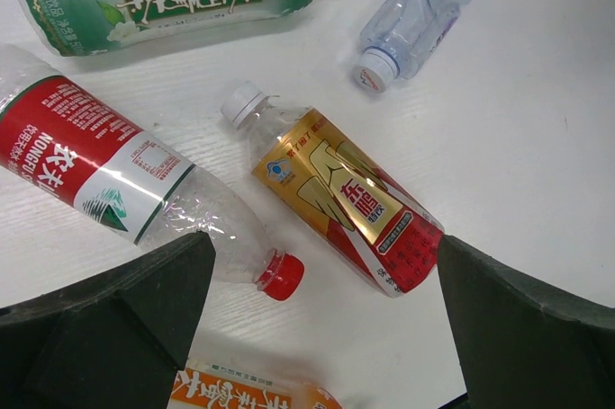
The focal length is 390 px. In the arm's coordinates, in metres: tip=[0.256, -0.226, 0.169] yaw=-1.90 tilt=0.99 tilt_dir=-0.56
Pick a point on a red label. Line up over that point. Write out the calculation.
Red label: pixel (58, 134)
Spot straight below the gripper: (270, 231)
Offset right in the image ≈ -0.119 m
Offset up in the image ≈ 0.052 m
Image right, in the arm's axes = (cos(yaw), sin(yaw)) = (cos(-1.90), sin(-1.90)) = (-0.323, -0.946)
Image up, in the arm's axes = (-sin(yaw), cos(yaw)) = (0.946, -0.323)
Move = offset right × image right + offset up × image up = -0.119 × (-0.323, -0.946) + 0.052 × (0.946, -0.323) = (0.088, 0.096) m
Goal = tip + move = (0.256, -0.226) + (0.088, 0.096) = (0.344, -0.130) m
Length of the move = √(0.088² + 0.096²) = 0.130 m
Lined up before the move (within 0.02 m)? 0.130 ≥ 0.02, so no
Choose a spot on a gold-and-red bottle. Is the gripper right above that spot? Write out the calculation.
Gold-and-red bottle: pixel (350, 201)
Spot straight below the gripper: (270, 231)
Offset right in the image ≈ 0.047 m
Offset up in the image ≈ 0.019 m
Image right, in the arm's axes = (cos(yaw), sin(yaw)) = (cos(-1.90), sin(-1.90)) = (-0.323, -0.946)
Image up, in the arm's axes = (-sin(yaw), cos(yaw)) = (0.946, -0.323)
Move = offset right × image right + offset up × image up = 0.047 × (-0.323, -0.946) + 0.019 × (0.946, -0.323) = (0.003, -0.051) m
Goal = tip + move = (0.256, -0.226) + (0.003, -0.051) = (0.259, -0.277) m
Length of the move = √(0.003² + (-0.051)²) = 0.051 m
Lined up (within 0.02 m)? 0.051 ≥ 0.02, so no
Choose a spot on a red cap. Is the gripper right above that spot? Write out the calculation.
Red cap: pixel (278, 282)
Spot straight below the gripper: (270, 231)
Offset right in the image ≈ 0.004 m
Offset up in the image ≈ -0.034 m
Image right, in the arm's axes = (cos(yaw), sin(yaw)) = (cos(-1.90), sin(-1.90)) = (-0.323, -0.946)
Image up, in the arm's axes = (-sin(yaw), cos(yaw)) = (0.946, -0.323)
Move = offset right × image right + offset up × image up = 0.004 × (-0.323, -0.946) + (-0.034) × (0.946, -0.323) = (-0.033, 0.007) m
Goal = tip + move = (0.256, -0.226) + (-0.033, 0.007) = (0.223, -0.219) m
Length of the move = √((-0.033)² + 0.007²) = 0.034 m
Lined up (within 0.02 m)? 0.034 ≥ 0.02, so no
